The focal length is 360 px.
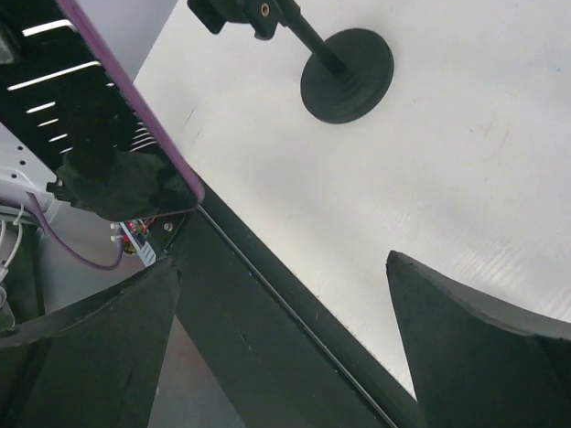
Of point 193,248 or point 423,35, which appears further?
point 193,248

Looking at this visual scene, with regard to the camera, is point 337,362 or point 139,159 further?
point 337,362

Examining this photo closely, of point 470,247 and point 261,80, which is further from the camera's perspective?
point 261,80

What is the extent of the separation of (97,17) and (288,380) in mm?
695

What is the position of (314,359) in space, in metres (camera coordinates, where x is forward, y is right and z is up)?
(0.369, 0.030, -0.152)

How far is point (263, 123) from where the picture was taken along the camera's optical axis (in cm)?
47.6

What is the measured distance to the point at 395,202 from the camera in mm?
356

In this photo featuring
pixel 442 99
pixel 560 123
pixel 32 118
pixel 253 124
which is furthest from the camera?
pixel 253 124

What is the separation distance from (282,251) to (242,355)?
0.132 metres

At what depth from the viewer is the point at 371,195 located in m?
0.372

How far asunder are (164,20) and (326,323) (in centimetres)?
66.4

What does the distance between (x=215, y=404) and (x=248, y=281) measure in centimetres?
15.4

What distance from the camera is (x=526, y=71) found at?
0.313 metres

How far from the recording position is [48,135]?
0.519 ft

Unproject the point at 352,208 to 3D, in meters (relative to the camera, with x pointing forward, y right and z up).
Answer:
(0.381, 0.072, 0.006)

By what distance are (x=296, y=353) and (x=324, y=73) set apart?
1.049ft

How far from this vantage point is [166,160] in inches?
6.59

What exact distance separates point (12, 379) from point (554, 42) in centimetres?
41.0

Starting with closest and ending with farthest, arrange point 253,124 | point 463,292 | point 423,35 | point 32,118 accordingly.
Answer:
point 463,292, point 32,118, point 423,35, point 253,124

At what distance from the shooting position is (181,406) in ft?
1.498

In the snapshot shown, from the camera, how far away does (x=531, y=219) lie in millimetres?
290

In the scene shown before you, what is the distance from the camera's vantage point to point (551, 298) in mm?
273

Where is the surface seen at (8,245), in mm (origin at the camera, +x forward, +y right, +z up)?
(742, -581, -66)
